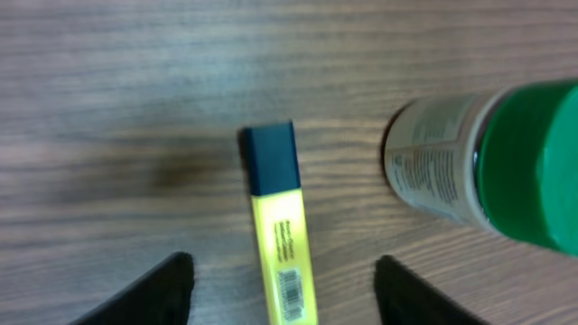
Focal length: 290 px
Input: Give me the depth of the point at (335, 115). Answer in inches. Leave out the unit.
Output: 6.4
Input: Please determine how far apart the point at (165, 173) and the point at (173, 185) are. Answer in inches. Leave out the unit.
Output: 0.3
Input: Does the point at (165, 173) or the point at (436, 23) sit farther from the camera?
Output: point at (436, 23)
Input: Less than 9 in between the lens and the point at (23, 153)?
Output: Yes
Input: Checking: how far is the point at (83, 180) from my camera right now (inches)? Leave out the unit.
Output: 4.9
Input: Please tell me the depth of the point at (309, 277) as seen from the camera. Answer in inches. Leave out the unit.
Output: 5.8
Input: From the camera, how far is the point at (173, 185) (inches)? Leave out the unit.
Output: 5.4
